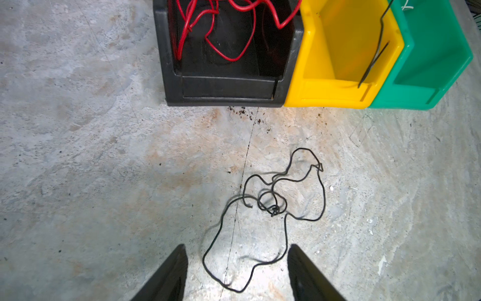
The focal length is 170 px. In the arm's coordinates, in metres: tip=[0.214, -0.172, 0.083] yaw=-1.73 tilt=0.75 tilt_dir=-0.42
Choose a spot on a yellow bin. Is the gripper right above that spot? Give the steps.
Yellow bin: at (325, 100)
Going straight down, the gripper lands at: (217, 230)
Error right in the image ~ 0.113 m
Error up in the image ~ 0.127 m
Image right, in the arm's axes = (cos(yaw), sin(yaw)) = (cos(-1.73), sin(-1.73)) = (-0.159, -0.987)
Image up, in the arm's axes = (-sin(yaw), cos(yaw)) = (0.987, -0.159)
Move = error right * image right + error up * image up = 0.113 * (-0.159, -0.987) + 0.127 * (0.987, -0.159) = (0.107, -0.132) m
Goal = tip + move = (0.214, -0.172) + (0.107, -0.132) = (0.321, -0.304) m
Distance to move = sqrt(0.107**2 + (-0.132)**2) = 0.170 m
Lined up (within 0.02 m)? 0.170 >= 0.02, so no
